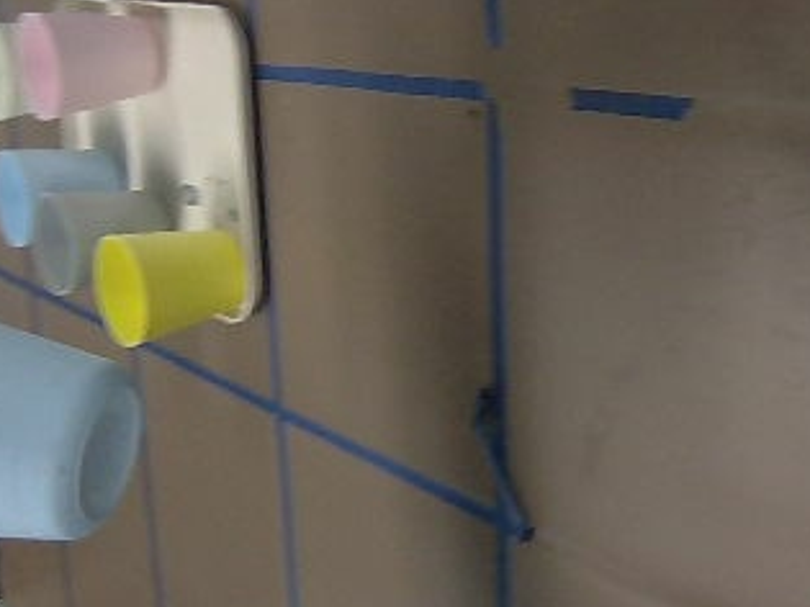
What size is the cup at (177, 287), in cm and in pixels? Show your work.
True size ≈ 10.0 cm
Edges: (97, 292), (245, 283)
Size in the image = √((245 - 97)² + (292 - 283)²) = 148 px
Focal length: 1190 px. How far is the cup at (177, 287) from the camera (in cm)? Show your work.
Distance = focal length · true size / size in the image = 1190 · 10.0 / 148 = 80.4 cm
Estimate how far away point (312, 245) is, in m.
0.769
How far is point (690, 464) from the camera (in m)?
0.547
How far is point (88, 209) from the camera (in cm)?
87.5
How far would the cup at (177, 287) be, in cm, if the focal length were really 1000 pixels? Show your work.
Distance = focal length · true size / size in the image = 1000 · 10.0 / 148 = 67.6 cm
